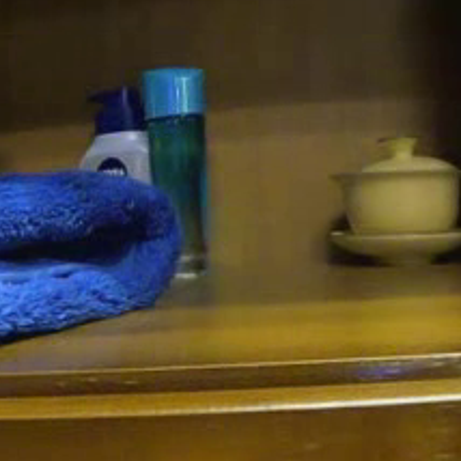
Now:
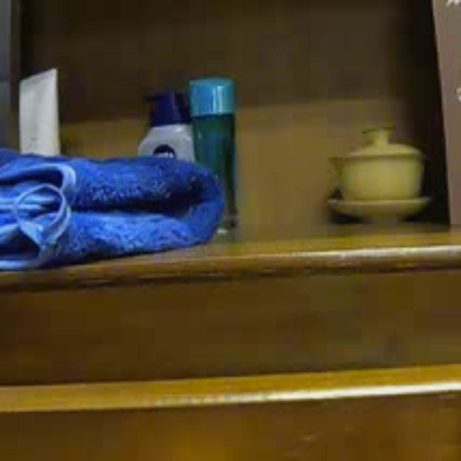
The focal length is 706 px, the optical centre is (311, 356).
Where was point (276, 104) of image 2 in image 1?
[261, 105]
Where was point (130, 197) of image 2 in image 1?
[16, 237]
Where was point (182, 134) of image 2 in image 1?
[135, 144]
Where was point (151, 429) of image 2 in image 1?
moved
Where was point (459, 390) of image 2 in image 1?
moved
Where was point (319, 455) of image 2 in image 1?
moved
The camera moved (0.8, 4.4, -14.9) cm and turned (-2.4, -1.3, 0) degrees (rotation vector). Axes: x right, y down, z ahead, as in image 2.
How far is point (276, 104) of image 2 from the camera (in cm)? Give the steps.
In image 1: (261, 105)
Lens distortion: too large to triangulate
Estimated depth ≈ 60.1 cm
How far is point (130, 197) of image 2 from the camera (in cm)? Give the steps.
In image 1: (16, 237)
Lens distortion: too large to triangulate
Estimated depth ≈ 35.5 cm
